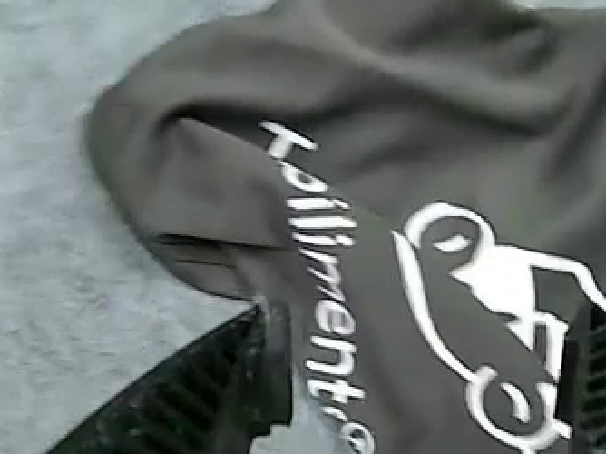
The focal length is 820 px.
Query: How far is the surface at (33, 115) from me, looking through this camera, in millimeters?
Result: 278 mm
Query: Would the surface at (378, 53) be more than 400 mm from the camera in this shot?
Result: nope
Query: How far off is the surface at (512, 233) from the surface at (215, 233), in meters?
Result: 0.100 m
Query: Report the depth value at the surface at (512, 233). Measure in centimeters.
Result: 27.6 cm
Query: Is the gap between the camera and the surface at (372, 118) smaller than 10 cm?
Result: nope
